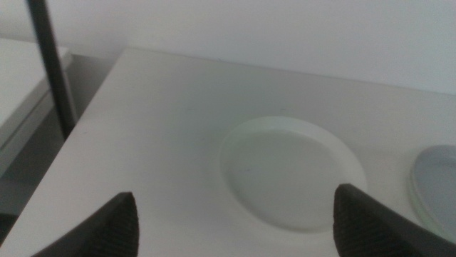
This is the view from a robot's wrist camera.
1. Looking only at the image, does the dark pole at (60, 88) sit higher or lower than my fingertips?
higher
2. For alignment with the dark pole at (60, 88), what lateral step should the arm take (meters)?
left 0.221 meters
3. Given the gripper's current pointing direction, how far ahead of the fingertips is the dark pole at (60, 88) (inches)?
12.5 inches
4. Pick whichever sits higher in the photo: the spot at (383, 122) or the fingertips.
the spot at (383, 122)
